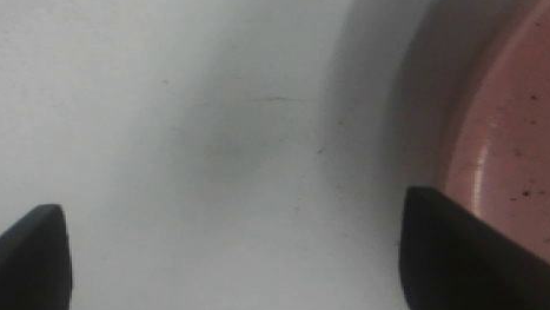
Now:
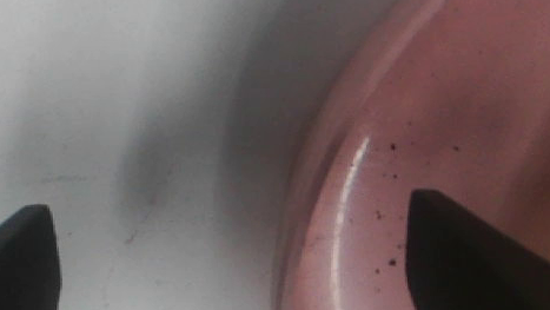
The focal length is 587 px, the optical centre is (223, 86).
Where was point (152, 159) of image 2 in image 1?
[343, 91]
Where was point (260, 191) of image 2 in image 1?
[422, 125]
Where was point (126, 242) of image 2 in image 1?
[318, 152]
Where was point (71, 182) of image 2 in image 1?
[284, 101]
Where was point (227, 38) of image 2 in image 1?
[406, 3]
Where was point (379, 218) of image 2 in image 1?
[518, 156]
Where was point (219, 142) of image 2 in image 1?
[393, 82]
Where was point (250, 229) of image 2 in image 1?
[411, 154]
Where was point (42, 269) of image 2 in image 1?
on the gripper
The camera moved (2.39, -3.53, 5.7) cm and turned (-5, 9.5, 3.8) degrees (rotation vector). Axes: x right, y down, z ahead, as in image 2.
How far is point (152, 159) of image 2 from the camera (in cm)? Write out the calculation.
Same point in image 1: (343, 91)
Lens distortion: small
With the camera's turn undone = (343, 91) rotated by (5, -9.5, -3.8) degrees = (243, 35)
Disparity in y = 35 - 159 = -124 px
Pixels from centre = 35 - 86 = -51 px
Depth = (focal length * move down - pixels from centre * move ahead) / disparity = (587 * (-3.53) - (-51) * 5.7) / (-124) = (-2072.11 - (-290.7)) / (-124) = -1781.41 / (-124) = 14.4 cm
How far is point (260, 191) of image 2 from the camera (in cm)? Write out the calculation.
Same point in image 1: (422, 125)
Lens distortion: small
With the camera's turn undone = (422, 125) rotated by (5, -9.5, -3.8) degrees = (319, 64)
Disparity in y = 64 - 191 = -127 px
Pixels from centre = 64 - 86 = -22 px
Depth = (focal length * move down - pixels from centre * move ahead) / disparity = (587 * (-3.53) - (-22) * 5.7) / (-127) = (-2072.11 - (-125.4)) / (-127) = -1946.71 / (-127) = 15.3 cm
